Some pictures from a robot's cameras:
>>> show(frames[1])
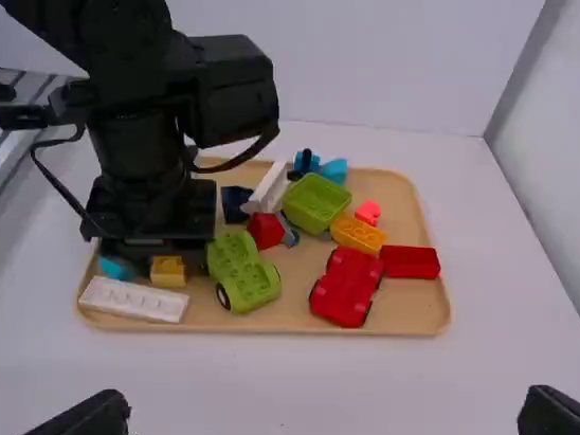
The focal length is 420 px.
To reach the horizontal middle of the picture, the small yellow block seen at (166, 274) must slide right.
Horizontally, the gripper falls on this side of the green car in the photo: right
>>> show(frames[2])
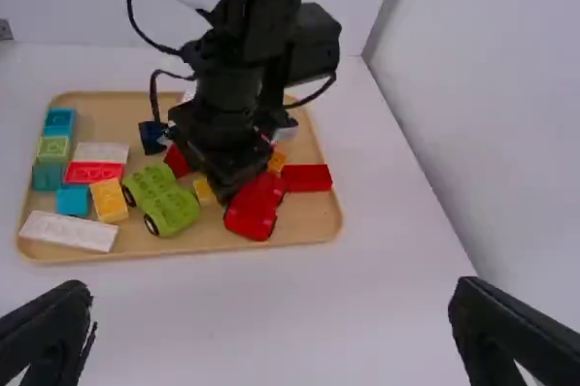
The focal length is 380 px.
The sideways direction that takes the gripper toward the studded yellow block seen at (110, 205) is left.
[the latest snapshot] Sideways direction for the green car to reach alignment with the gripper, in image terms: right.
